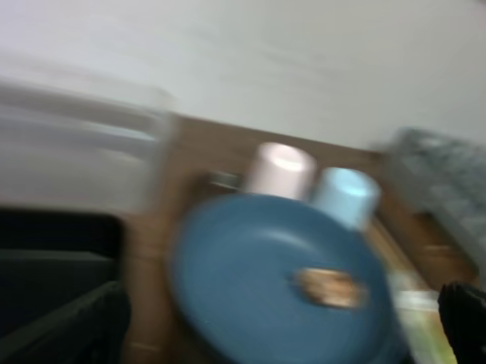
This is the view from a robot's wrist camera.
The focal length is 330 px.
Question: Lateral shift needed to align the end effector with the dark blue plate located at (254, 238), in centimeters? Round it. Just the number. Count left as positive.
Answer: 3

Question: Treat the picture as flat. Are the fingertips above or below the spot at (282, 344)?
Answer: above

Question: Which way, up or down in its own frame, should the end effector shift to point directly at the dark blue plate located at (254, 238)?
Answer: down

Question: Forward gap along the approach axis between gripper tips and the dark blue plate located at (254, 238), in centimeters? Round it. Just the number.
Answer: 22

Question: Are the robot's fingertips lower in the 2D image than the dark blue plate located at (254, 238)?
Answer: yes

